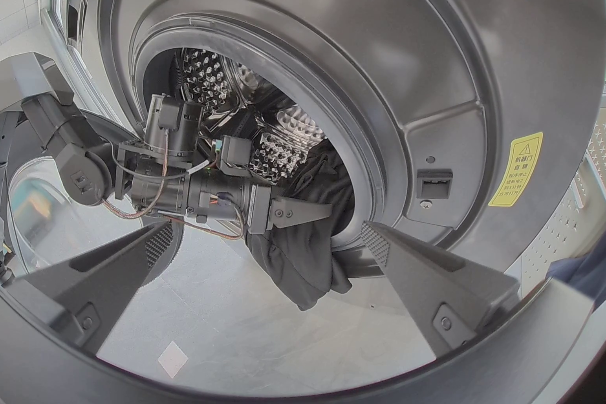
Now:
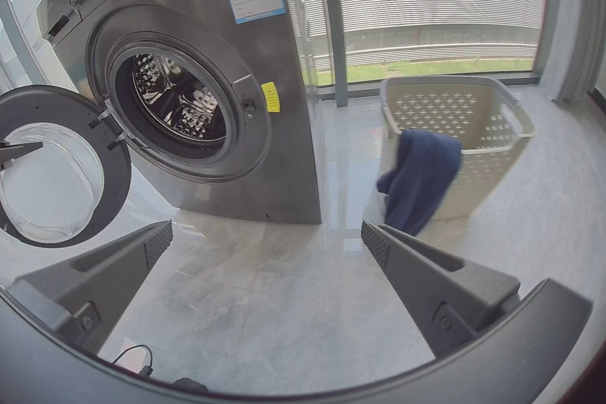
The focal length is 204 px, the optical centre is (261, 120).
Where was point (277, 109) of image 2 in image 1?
[509, 205]
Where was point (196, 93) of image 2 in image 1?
[280, 114]
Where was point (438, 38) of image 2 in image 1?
out of view
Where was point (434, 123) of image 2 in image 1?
out of view
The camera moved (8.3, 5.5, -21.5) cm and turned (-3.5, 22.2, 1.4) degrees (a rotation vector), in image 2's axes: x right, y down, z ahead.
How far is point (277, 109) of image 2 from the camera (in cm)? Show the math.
Match in image 1: (509, 205)
Lens distortion: too large to triangulate
Estimated depth ≈ 33.0 cm
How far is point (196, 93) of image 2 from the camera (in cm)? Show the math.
Match in image 1: (280, 114)
Lens distortion: small
Corrected for the turn = (280, 114) rotated by (3.5, -22.2, -1.4) degrees = (199, 101)
Shift in y = 101 − 93 = 8 px, too small to triangulate
Estimated depth ≈ 75.0 cm
